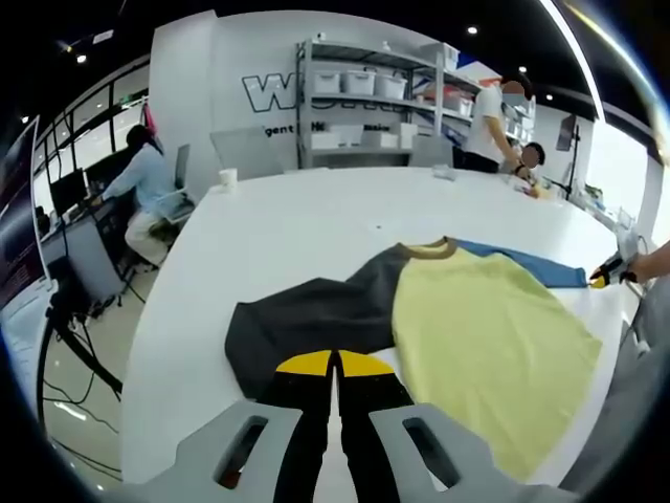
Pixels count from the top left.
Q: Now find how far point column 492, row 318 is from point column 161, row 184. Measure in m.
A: 2.025 m
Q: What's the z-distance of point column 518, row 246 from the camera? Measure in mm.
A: 429 mm
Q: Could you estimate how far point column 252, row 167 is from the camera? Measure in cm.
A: 100.6 cm
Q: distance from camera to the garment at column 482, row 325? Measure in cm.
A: 24.8 cm
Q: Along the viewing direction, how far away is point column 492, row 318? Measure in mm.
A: 257 mm
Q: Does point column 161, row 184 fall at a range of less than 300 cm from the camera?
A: Yes
